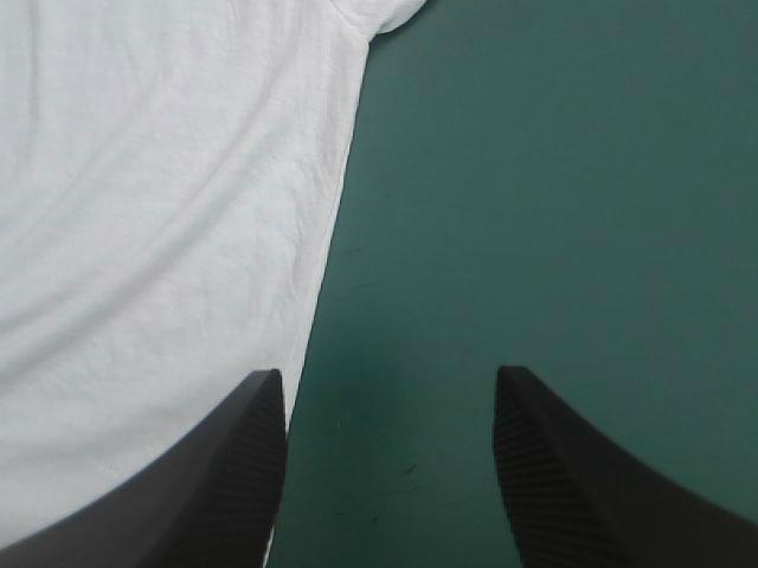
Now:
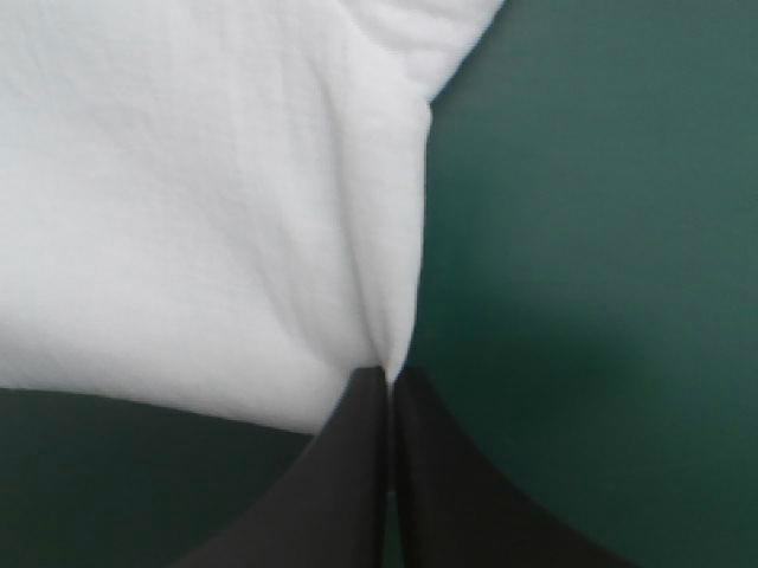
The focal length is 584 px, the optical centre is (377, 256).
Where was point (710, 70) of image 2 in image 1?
[484, 329]
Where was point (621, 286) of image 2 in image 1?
[457, 415]
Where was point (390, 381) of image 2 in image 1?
on the gripper
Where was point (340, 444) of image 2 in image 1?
on the gripper
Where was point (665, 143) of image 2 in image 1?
[470, 357]
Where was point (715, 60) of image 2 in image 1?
[486, 326]
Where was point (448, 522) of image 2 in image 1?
on the gripper
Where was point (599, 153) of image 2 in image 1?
[446, 360]
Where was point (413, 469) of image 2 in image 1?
on the gripper
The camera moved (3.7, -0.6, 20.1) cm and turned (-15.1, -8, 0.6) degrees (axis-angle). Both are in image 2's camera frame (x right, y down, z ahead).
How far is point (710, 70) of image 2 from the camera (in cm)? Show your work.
Same point in image 1: (484, 329)
Lens distortion: small
Corrected for the turn = (484, 329) rotated by (15.1, 8, -0.6) degrees = (572, 172)
Parallax in x = 572 - 710 = -138 px
Pixels from centre = 572 - 377 = 195 px
Depth = (focal length · move right - pixels from centre · move ahead) / parallax = (584 · 3.7 - 195 · 20.1) / (-138) = (2160.8 - 3919.5) / (-138) = -1758.7 / (-138) = 12.7 cm
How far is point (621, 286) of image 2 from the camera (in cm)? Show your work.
Same point in image 1: (457, 415)
Lens distortion: small
Corrected for the turn = (457, 415) rotated by (15.1, 8, -0.6) degrees = (539, 258)
Parallax in x = 539 - 621 = -82 px
Pixels from centre = 539 - 377 = 162 px
Depth = (focal length · move right - pixels from centre · move ahead) / parallax = (584 · 3.7 - 162 · 20.1) / (-82) = (2160.8 - 3256.2) / (-82) = -1095.4 / (-82) = 13.4 cm
